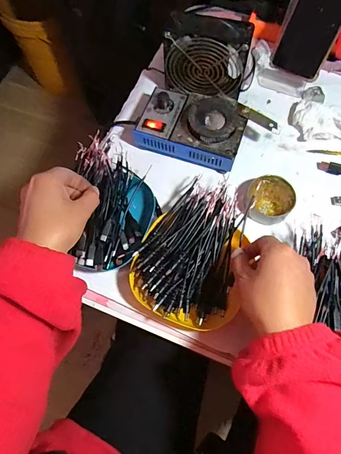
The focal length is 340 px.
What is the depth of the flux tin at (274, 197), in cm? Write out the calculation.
Edge pixels: (270, 175), (270, 225)
Actual span: about 6.9 cm
Span in the image = 225 - 175 = 50 px
Depth = focal length * actual span / span in the image = 340 * 6.9 / 50 = 46.9 cm
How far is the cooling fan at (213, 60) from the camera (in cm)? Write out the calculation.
Edge pixels: (162, 43), (248, 58)
Actual span: about 12.6 cm
Span in the image = sqrt((248 - 162)^2 + (58 - 43)^2) = 87 px
Depth = focal length * actual span / span in the image = 340 * 12.6 / 87 = 49.2 cm
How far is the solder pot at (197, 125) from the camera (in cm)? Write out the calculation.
Edge pixels: (142, 113), (240, 142)
Actual span: about 15.1 cm
Span in the image = sqrt((240 - 142)^2 + (142 - 113)^2) = 102 px
Depth = focal length * actual span / span in the image = 340 * 15.1 / 102 = 50.3 cm
